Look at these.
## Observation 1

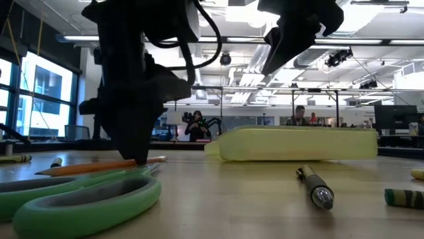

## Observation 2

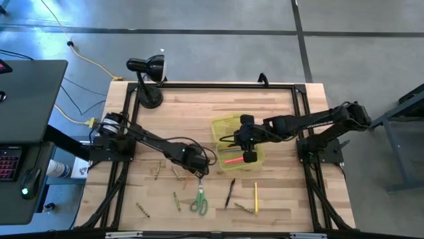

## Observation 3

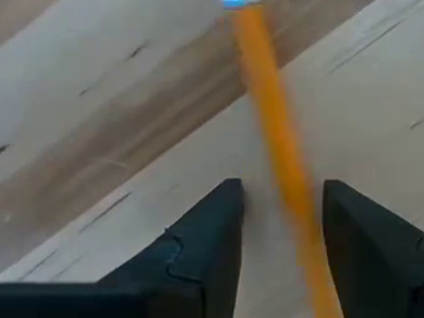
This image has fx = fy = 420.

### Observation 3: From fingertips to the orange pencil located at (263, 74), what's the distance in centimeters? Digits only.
3.5

